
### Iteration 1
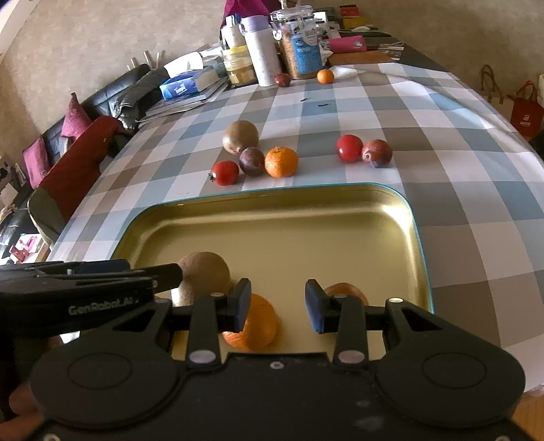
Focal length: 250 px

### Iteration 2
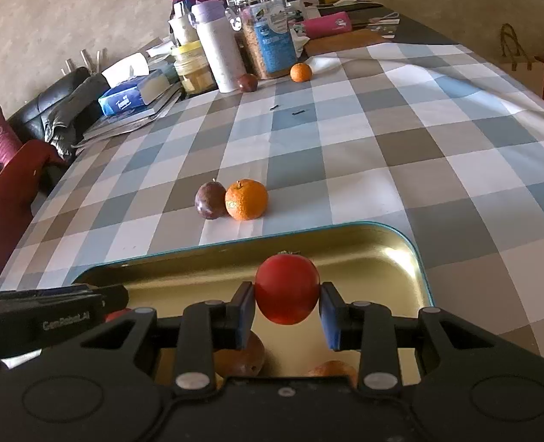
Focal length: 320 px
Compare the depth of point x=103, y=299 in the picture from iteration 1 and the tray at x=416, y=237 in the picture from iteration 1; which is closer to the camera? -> point x=103, y=299 in the picture from iteration 1
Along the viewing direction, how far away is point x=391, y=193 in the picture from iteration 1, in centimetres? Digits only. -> 21.2
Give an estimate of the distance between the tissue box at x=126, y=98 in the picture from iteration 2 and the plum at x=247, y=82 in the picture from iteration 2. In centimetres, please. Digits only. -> 31.5
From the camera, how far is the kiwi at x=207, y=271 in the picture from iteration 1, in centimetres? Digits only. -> 19.1
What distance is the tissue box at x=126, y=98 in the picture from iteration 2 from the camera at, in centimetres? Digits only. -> 64.7
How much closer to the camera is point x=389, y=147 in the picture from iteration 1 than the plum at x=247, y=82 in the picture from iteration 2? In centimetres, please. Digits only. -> 27.5
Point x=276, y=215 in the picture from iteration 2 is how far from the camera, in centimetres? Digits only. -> 30.0
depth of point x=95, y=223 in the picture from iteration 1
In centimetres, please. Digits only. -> 36.4
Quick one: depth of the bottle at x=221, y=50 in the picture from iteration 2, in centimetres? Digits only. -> 53.4
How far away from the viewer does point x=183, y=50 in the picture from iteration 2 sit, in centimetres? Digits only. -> 58.7
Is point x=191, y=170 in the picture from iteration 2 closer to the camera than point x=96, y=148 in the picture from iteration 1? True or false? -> True.
